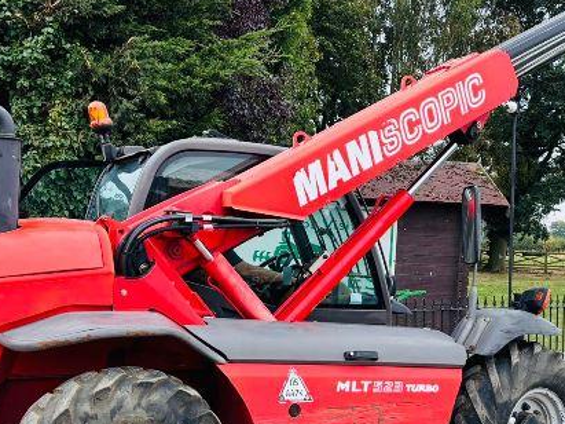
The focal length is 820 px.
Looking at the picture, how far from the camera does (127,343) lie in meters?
4.43

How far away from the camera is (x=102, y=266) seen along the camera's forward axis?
4239 millimetres

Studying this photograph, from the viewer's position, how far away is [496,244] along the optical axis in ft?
117

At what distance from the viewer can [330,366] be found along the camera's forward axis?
14.9ft

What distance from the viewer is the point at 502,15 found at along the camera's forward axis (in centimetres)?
3219

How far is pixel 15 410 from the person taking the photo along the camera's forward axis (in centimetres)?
459

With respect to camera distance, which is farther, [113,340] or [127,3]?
[127,3]

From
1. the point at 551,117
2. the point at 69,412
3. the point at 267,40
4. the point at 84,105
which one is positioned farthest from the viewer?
the point at 551,117

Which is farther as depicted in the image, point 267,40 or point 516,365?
point 267,40

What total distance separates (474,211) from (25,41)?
353 inches

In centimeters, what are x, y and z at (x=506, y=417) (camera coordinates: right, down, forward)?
(142, 130, 508)

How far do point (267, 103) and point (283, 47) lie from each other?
362 cm

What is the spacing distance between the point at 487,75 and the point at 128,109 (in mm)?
7773

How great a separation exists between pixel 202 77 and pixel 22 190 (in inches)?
324

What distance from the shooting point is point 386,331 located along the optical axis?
5042 mm

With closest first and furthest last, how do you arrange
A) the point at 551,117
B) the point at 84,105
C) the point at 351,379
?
the point at 351,379 → the point at 84,105 → the point at 551,117

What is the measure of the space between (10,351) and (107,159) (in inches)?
73.0

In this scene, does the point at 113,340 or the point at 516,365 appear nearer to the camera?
the point at 113,340

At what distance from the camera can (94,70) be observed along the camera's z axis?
12.2 metres

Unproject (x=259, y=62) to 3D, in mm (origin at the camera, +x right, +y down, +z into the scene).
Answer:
(-393, -2539, 14126)

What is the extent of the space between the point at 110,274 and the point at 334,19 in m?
23.1

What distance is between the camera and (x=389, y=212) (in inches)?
207

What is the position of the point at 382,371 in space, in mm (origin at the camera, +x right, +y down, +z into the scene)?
(584, 925, 4702)
